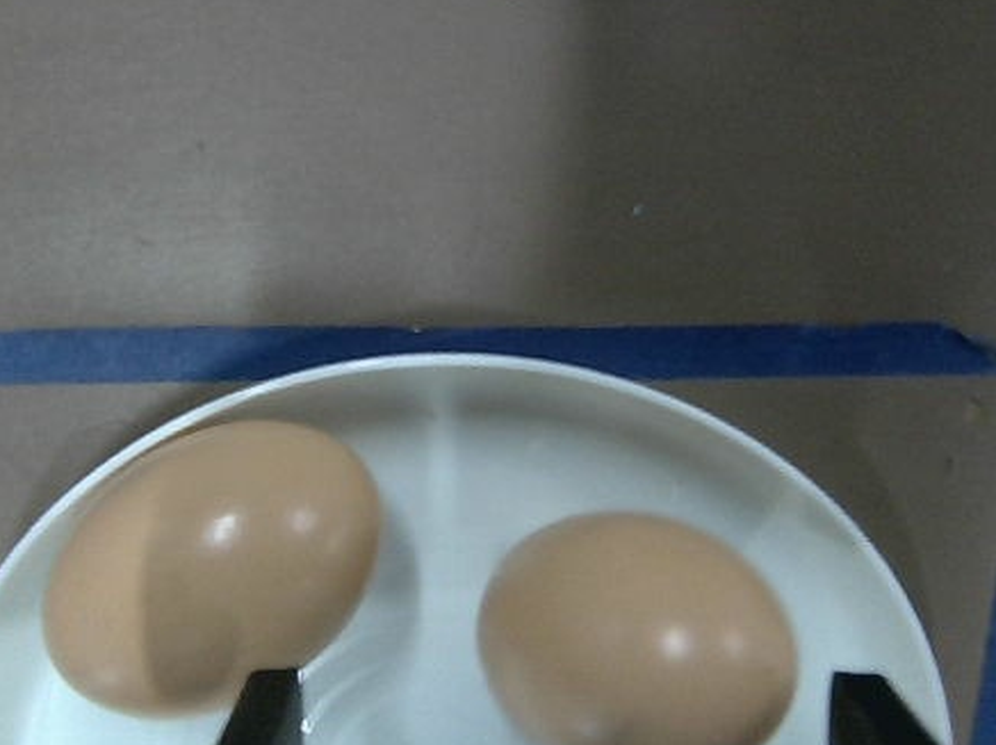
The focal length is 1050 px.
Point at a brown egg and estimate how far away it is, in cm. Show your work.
Position in the image: (637, 643)
Opposite edges: (496, 576), (779, 717)
Size in the image = sqrt((779 - 496)^2 + (717 - 576)^2) = 316 px
Physical size ≈ 5.0 cm
Distance from the camera = focal length * physical size / size in the image = 1050 * 5.0 / 316 = 16.6 cm
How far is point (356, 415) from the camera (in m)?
0.176
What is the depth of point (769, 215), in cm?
17.9
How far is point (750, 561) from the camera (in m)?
0.187
